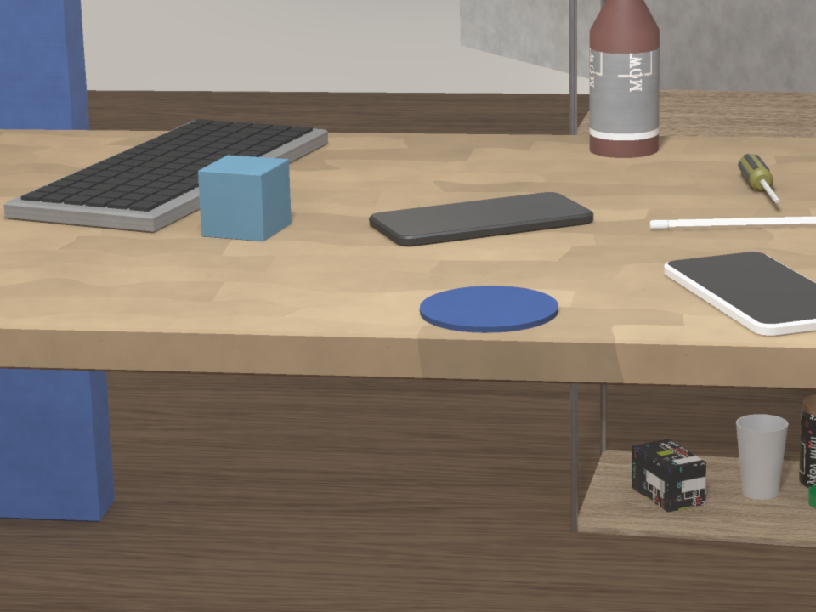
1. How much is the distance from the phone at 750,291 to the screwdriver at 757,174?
roughly 0.28 m
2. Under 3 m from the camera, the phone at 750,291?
yes
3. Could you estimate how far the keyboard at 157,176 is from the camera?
roughly 1.75 m
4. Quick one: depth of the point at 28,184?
roughly 1.80 m
